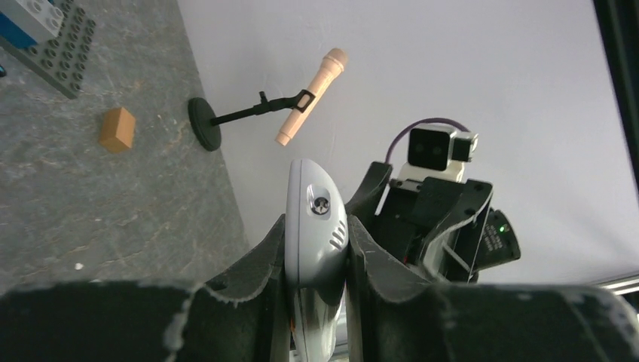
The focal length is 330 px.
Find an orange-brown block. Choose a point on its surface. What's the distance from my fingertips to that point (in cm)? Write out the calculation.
Where the fingertips would meet: at (319, 224), depth ≈ 14.9 cm
Orange-brown block: at (118, 126), depth ≈ 38.1 cm
Forward = object depth - fingertip depth = 38.1 - 14.9 = 23.2 cm
Right of the fingertips ≈ -24.1 cm
Down from the fingertips ≈ -8.4 cm
Straight-line distance = sqrt(forward^2 + right^2 + down^2) = sqrt(23.2^2 + (-24.1)^2 + (-8.4)^2) = 34.5 cm
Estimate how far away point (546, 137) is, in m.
0.77
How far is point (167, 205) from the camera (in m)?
0.48
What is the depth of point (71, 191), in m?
0.32
